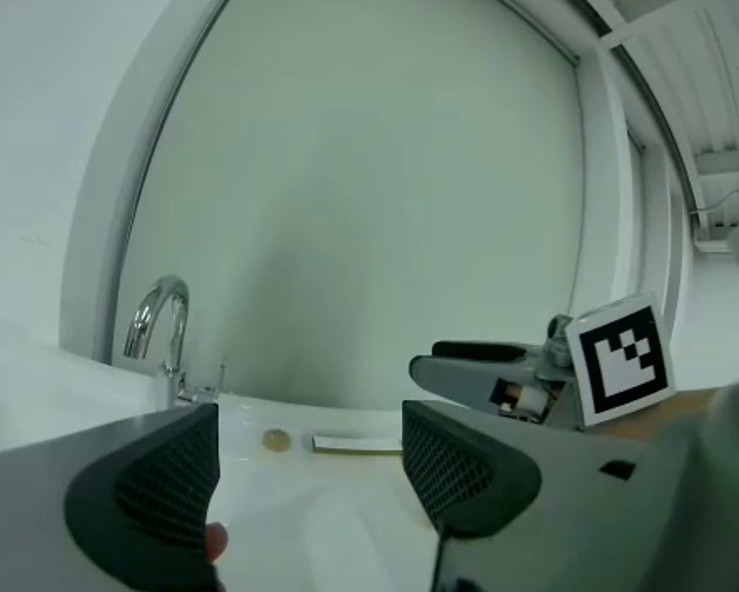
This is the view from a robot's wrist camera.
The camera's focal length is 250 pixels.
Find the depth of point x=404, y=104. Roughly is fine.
23 inches
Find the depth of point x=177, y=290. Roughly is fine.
10 inches
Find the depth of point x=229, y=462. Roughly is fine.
12 inches
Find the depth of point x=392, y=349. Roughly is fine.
26 inches
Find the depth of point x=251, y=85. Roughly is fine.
17 inches
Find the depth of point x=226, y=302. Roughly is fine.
19 inches
